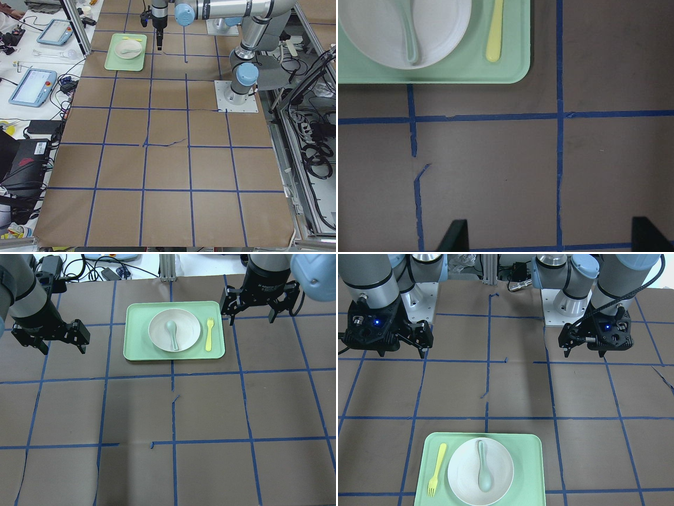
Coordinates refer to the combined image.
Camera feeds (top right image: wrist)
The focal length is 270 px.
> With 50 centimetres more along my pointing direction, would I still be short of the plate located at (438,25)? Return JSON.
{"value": false}
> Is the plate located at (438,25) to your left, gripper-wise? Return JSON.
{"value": true}
